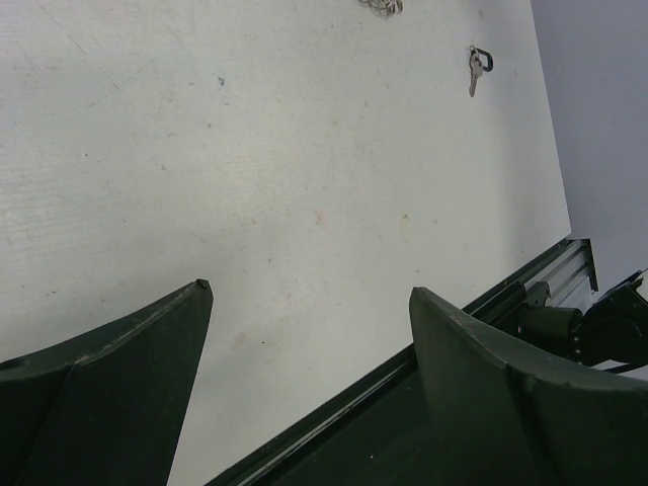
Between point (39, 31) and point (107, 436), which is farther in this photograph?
point (39, 31)

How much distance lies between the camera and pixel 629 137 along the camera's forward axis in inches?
23.14

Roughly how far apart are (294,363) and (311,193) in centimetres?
11.7

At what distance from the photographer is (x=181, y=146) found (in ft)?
0.729

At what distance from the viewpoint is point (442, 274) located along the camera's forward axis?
0.382m

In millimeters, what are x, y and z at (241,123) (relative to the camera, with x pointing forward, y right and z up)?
(249, -50, 78)

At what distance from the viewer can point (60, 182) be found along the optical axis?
182mm

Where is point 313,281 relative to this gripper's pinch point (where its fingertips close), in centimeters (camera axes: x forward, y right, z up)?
(12.7, -0.1, -0.7)

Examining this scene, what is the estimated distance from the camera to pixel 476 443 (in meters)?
0.084

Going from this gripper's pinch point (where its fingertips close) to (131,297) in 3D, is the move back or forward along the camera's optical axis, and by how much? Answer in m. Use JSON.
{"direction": "forward", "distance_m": 0.050}

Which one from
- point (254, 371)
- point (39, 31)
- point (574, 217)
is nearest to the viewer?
point (39, 31)

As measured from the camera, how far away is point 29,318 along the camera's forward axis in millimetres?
171

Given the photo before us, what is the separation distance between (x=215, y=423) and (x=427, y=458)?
214 millimetres

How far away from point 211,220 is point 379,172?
158mm

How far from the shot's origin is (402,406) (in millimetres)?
330

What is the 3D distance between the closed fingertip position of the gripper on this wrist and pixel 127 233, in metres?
0.109

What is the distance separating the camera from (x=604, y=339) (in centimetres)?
38.4

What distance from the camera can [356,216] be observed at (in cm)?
31.0

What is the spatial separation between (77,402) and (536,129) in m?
0.638

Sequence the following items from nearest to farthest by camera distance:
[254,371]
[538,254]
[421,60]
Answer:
[254,371], [421,60], [538,254]

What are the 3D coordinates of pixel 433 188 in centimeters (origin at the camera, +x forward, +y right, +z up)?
(38.3, 10.8, 5.7)

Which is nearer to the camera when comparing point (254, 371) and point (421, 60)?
point (254, 371)

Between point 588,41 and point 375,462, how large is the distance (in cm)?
66.3

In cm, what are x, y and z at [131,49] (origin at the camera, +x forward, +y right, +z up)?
(20.8, -10.1, 10.5)

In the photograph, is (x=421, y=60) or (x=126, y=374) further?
(x=421, y=60)

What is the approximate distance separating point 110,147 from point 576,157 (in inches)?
27.26

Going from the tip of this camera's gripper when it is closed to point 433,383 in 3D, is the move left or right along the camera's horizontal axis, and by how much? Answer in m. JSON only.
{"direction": "right", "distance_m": 0.038}
